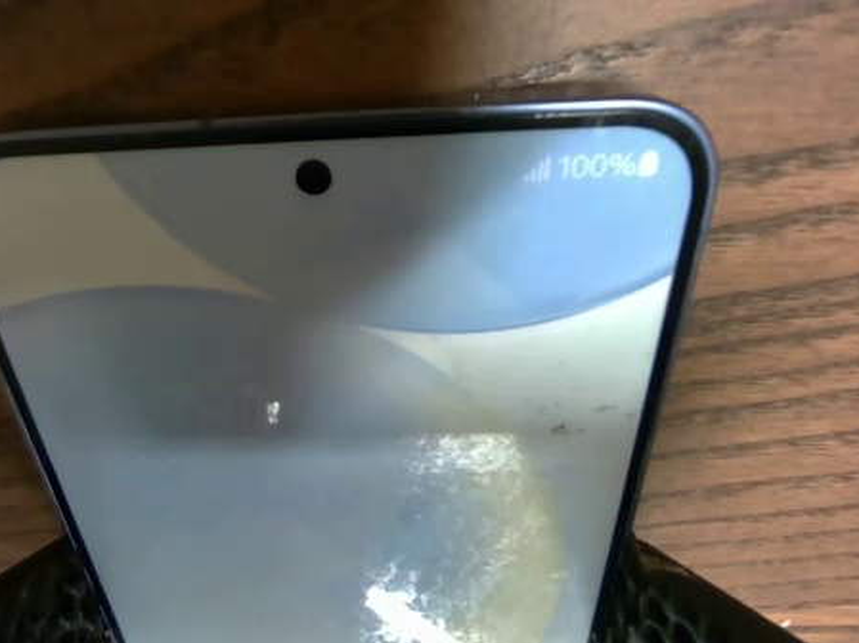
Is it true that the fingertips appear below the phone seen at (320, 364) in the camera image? Yes.
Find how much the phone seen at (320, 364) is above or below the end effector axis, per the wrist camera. Up by 0.038m.
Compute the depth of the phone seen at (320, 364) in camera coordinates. 0.072m.
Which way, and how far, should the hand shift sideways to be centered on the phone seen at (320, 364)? Left by 0.004m.
